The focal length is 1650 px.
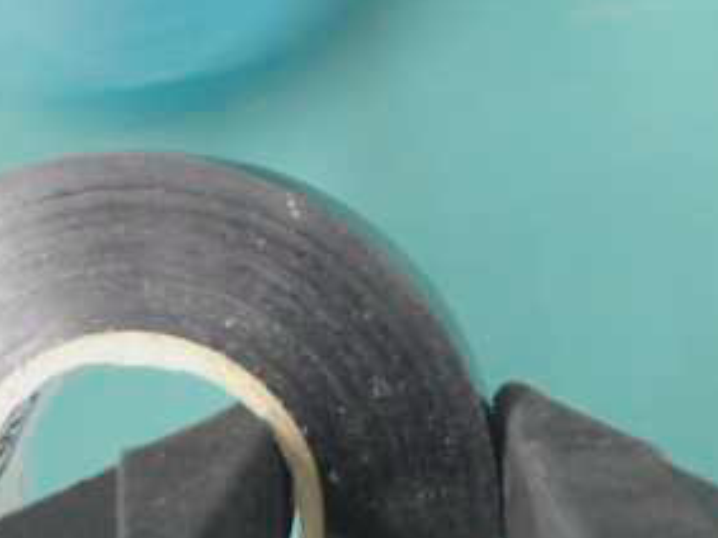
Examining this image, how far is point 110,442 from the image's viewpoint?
25.6cm

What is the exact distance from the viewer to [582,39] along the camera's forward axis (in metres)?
0.272

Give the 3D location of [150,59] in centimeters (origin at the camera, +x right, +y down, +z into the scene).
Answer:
(-3.1, -3.1, 25.1)

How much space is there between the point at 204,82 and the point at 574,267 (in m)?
0.065

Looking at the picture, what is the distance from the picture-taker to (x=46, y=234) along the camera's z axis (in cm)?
14.1

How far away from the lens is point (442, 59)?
0.271m

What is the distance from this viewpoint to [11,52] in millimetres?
251

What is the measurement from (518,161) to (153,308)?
0.136 m

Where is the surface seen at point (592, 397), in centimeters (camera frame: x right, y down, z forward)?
(3.7, 2.0, 25.9)

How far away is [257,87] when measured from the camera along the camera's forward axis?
10.48 inches

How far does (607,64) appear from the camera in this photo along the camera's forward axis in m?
0.271

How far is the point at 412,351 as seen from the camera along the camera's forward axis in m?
0.139

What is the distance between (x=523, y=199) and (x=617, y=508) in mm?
157

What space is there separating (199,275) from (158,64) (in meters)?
0.116

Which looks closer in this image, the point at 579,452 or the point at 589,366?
the point at 579,452

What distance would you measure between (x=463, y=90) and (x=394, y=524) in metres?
0.140

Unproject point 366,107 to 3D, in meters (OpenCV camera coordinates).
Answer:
(0.001, -0.026, 0.269)

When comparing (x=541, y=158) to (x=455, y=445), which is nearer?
(x=455, y=445)

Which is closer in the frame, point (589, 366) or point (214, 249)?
point (214, 249)

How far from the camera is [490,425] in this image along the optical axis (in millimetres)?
142
